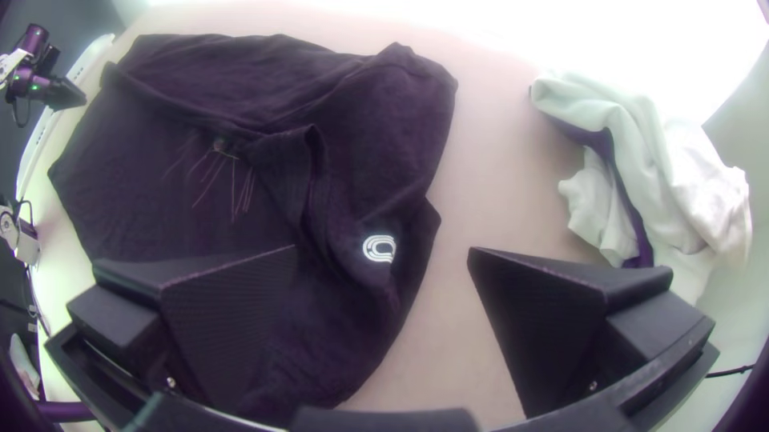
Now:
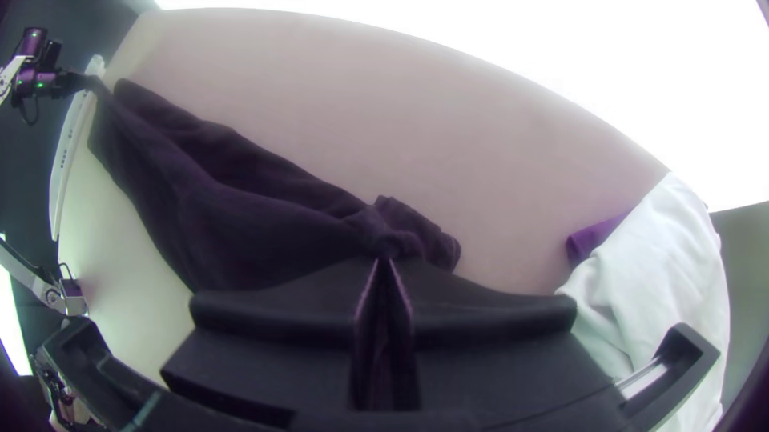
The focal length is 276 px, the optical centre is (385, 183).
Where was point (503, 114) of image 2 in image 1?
[466, 35]
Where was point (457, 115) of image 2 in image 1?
[437, 33]
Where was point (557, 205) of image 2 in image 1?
[514, 75]
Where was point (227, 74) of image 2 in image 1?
[264, 18]
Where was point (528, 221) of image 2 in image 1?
[497, 80]
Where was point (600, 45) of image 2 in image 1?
[525, 15]
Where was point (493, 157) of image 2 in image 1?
[464, 50]
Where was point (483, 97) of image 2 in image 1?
[452, 27]
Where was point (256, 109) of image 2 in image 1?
[293, 30]
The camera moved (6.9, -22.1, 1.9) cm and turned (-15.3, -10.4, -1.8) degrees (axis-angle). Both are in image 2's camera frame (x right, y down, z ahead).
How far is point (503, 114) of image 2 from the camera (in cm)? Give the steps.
In image 1: (466, 35)
Lens distortion: too large to triangulate
Depth by eye ≈ 22.5 cm
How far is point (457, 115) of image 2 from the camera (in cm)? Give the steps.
In image 1: (437, 33)
Lens distortion: too large to triangulate
Depth by eye ≈ 23.0 cm
